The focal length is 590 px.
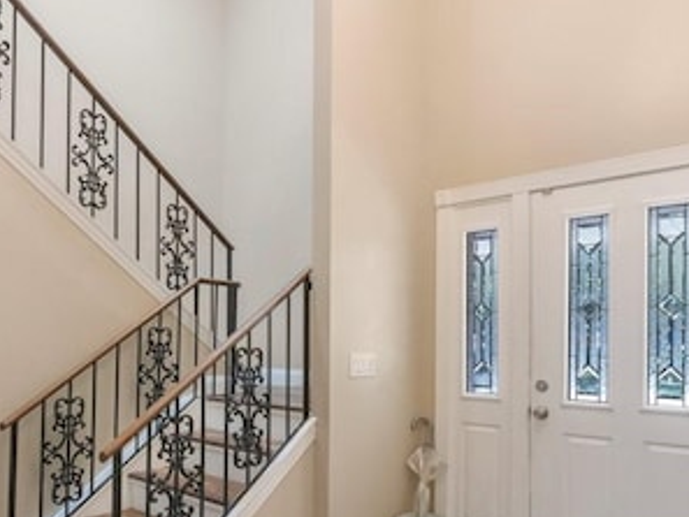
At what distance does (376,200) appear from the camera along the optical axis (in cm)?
334

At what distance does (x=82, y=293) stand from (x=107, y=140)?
4.23 feet

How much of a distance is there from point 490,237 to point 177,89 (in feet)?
9.48

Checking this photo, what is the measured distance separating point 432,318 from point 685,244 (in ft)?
4.49

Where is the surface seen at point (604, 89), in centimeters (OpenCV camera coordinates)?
(128, -81, 306)

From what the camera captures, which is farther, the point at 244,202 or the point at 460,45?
the point at 244,202

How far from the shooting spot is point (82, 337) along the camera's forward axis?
10.9ft

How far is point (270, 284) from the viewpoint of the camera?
4.70m

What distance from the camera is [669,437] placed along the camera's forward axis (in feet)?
8.60

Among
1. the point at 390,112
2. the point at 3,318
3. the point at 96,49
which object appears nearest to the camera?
the point at 3,318

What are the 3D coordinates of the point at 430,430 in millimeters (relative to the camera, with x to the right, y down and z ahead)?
(508, 1034, 3400)

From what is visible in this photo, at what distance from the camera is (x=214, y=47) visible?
524cm

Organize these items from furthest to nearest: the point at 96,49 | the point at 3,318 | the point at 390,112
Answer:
the point at 96,49
the point at 390,112
the point at 3,318

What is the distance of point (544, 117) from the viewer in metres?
3.25

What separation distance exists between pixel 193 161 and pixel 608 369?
11.5 feet

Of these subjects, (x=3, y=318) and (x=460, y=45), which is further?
(x=460, y=45)

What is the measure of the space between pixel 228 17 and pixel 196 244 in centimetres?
214

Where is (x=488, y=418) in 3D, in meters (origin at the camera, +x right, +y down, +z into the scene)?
(0.80, 0.91, 3.20)

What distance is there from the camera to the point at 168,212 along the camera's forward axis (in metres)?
4.38

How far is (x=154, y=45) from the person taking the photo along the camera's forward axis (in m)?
4.80

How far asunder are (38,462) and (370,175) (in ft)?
7.72

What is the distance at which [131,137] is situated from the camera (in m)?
3.83
